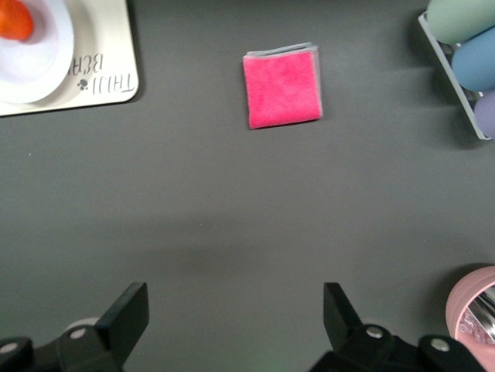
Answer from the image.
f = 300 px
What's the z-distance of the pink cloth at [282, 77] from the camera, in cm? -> 48.0 cm
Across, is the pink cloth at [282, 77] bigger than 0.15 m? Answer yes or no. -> No
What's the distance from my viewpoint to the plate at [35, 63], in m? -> 0.535 m
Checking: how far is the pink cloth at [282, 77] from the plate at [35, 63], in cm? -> 44.6 cm
